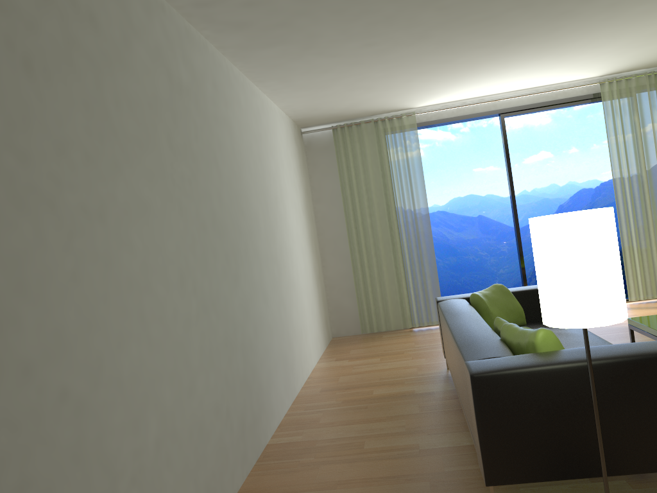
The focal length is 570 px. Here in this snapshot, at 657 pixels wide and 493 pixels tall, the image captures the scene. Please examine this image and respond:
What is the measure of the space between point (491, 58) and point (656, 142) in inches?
107

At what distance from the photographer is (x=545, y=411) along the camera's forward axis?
7.68 feet

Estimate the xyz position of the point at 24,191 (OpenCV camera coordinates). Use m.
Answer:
(-0.88, -0.16, 1.65)

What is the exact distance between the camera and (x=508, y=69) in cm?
554

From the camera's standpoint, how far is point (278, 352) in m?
4.33

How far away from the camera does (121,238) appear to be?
218 centimetres

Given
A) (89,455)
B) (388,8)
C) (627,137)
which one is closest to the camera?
(89,455)

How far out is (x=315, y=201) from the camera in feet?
23.4

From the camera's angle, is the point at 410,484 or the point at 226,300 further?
the point at 226,300

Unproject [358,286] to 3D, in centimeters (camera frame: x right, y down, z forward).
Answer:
(37, 49, 700)

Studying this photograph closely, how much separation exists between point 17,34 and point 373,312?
5625 millimetres

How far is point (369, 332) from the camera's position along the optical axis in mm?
6965

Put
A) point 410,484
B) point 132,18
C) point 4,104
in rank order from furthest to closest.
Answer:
point 410,484, point 132,18, point 4,104

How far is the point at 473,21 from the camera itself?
4.02m

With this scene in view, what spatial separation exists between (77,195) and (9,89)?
40cm

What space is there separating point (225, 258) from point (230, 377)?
70 cm

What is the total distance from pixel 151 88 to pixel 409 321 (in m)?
4.89

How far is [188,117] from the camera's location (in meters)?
3.10

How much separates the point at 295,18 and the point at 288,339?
8.19 feet

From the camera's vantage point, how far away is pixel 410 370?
16.5 feet

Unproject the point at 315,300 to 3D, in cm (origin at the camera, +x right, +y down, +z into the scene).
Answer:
(-14, 60, 634)

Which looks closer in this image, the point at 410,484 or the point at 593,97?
the point at 410,484

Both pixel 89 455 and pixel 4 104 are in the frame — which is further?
pixel 89 455
